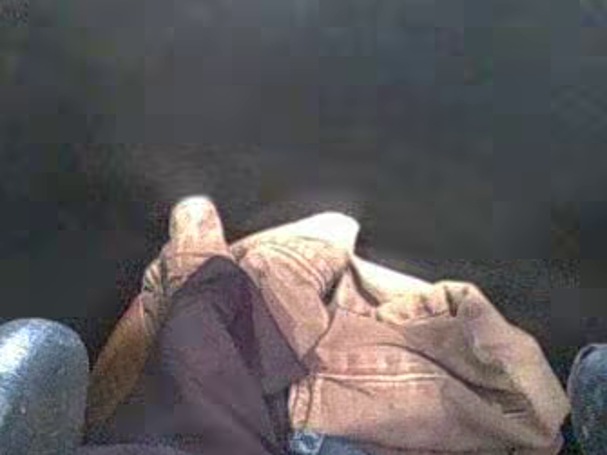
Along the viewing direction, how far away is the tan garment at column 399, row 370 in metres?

Maybe 0.288 m.

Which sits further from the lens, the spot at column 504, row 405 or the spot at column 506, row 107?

My answer is the spot at column 504, row 405.

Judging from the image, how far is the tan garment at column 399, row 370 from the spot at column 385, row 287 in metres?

Roughly 0.035 m.

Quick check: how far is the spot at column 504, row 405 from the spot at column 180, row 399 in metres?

0.123 m

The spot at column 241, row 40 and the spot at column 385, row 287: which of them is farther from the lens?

The spot at column 385, row 287 is further.

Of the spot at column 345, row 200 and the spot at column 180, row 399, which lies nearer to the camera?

Pretty sure it's the spot at column 180, row 399.

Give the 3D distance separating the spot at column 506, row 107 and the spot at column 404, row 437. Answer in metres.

It's about 0.128 m.

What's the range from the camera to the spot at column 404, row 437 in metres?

Close to 0.279 m.

